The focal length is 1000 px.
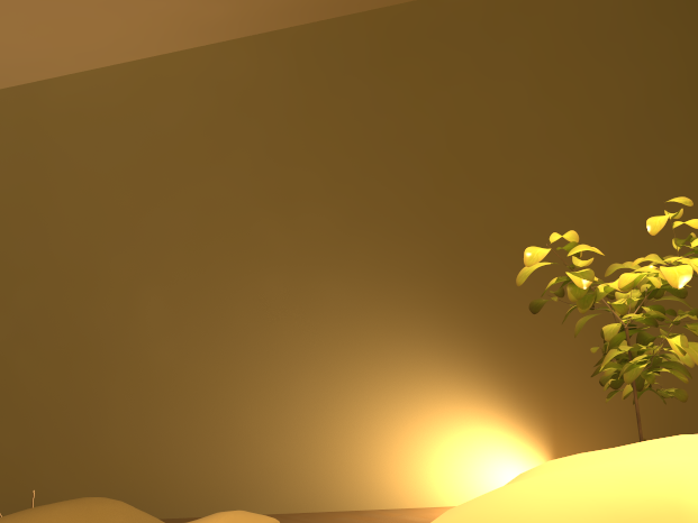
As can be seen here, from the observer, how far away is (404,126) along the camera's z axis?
482 cm

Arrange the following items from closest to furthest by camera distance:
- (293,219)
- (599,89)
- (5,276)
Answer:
(599,89)
(293,219)
(5,276)

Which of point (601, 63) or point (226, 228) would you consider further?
point (226, 228)

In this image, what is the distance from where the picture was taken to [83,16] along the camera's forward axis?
4.51 metres

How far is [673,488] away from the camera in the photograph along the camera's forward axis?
1.01 m

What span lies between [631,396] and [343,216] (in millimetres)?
1547

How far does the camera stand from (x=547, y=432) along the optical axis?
4547 millimetres

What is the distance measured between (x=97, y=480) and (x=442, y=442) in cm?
182

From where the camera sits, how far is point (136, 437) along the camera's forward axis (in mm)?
5077

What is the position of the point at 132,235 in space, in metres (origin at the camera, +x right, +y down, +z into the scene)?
(-1.14, -0.14, 5.16)

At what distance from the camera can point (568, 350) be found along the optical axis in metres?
4.55

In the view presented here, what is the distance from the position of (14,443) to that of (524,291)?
2813 mm

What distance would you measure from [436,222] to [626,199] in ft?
2.78

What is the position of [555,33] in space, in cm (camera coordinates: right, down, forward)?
(94, -105, 466)

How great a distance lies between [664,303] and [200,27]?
8.25 feet

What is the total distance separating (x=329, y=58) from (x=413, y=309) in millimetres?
1306

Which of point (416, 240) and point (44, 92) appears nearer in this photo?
point (416, 240)

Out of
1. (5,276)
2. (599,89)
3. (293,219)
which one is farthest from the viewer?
(5,276)

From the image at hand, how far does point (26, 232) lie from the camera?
5.33 meters

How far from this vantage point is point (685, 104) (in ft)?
14.7

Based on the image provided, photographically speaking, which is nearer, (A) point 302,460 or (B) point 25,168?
(A) point 302,460

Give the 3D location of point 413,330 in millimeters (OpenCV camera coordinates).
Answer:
(299, 326, 4737)

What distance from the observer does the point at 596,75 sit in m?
4.60
